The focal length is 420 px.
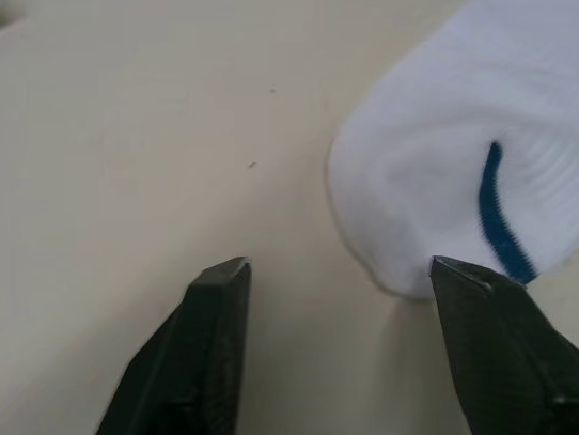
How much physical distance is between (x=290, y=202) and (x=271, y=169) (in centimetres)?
1.2

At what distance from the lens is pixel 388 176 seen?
0.11 meters

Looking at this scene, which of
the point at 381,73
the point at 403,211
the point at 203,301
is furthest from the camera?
the point at 381,73

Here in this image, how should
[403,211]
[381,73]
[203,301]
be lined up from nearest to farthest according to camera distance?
[203,301] < [403,211] < [381,73]

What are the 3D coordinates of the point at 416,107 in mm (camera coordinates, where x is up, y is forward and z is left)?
(33, 127, -38)

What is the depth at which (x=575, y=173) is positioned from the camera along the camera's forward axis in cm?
12.2

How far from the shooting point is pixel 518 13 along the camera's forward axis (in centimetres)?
16.1

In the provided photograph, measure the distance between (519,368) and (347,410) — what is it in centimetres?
4.1

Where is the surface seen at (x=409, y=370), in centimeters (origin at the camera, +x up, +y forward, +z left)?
(-3.5, 9.5, -2.7)

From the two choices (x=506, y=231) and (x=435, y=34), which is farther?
(x=435, y=34)

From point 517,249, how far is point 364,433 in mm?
60

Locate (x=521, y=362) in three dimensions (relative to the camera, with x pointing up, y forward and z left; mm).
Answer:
(-21, 60, -34)

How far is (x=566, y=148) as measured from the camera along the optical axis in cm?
12.5

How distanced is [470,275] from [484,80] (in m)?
0.09

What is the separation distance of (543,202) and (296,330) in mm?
78

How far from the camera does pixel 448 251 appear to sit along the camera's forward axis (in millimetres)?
100

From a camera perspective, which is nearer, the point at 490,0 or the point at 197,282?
the point at 197,282

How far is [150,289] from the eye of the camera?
101 millimetres

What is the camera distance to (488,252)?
104 mm

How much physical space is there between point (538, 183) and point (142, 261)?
10.9cm

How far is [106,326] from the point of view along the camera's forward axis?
0.10m

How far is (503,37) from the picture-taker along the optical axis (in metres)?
0.15

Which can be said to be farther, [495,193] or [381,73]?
[381,73]
